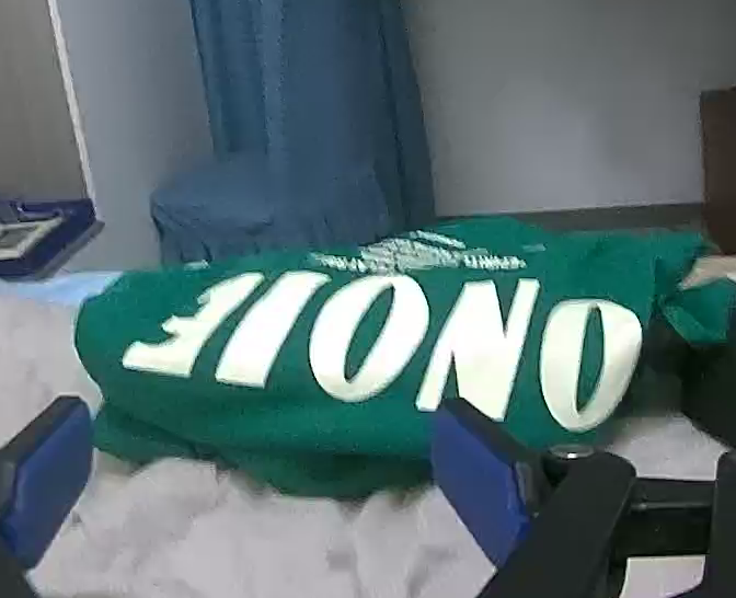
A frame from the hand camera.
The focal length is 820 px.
Prompt: What's the distance from my viewpoint to point column 516, row 136, in metres? Roughly is fine. Just the number.
Response: 2.3

Prompt: What's the z-distance of point column 219, row 87 from the camera, in metres? Roughly is fine. Just the number.
Response: 2.2

Prompt: Which is at less depth: point column 584, row 131 or point column 33, row 95?
Response: point column 33, row 95

